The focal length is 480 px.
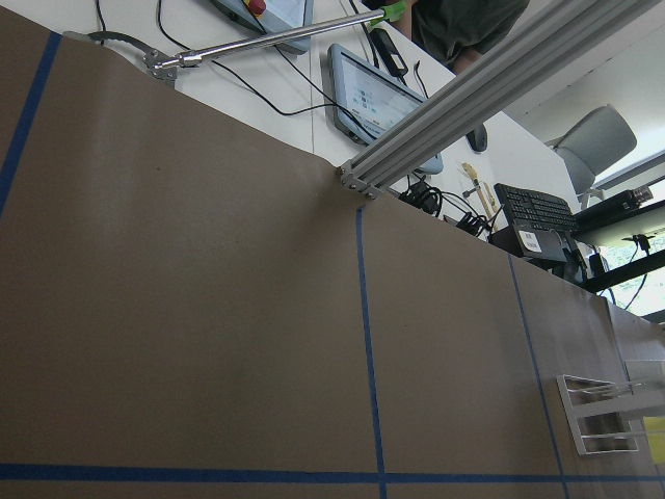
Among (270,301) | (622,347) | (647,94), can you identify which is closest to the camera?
(270,301)

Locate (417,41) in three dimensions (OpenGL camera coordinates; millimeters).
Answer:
(271, 680, -1554)

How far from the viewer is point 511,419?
71.8cm

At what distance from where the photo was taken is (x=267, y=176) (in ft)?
1.93

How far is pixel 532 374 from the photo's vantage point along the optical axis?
809 millimetres

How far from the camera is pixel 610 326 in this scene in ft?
3.70

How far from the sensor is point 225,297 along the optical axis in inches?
18.99

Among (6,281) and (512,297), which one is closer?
(6,281)

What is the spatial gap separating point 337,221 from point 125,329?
31.3 centimetres

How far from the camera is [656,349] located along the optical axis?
1.28 metres

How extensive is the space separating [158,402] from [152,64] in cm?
47.8

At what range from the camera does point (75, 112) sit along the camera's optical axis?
1.496 ft

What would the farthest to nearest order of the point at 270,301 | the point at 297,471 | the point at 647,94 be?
1. the point at 647,94
2. the point at 270,301
3. the point at 297,471

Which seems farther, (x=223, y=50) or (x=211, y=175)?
(x=223, y=50)

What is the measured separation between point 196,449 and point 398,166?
1.374 feet

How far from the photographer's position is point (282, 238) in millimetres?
564

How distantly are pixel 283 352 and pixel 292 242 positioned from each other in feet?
0.45

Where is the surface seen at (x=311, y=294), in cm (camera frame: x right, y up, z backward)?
(-2.5, -4.9, -55.8)

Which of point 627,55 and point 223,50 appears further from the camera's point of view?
point 627,55

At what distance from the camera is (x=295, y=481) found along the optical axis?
45.0cm

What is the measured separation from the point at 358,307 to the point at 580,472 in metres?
0.50

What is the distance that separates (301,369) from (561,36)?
0.42 metres

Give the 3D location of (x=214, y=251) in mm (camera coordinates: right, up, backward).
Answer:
(-121, 1, -496)
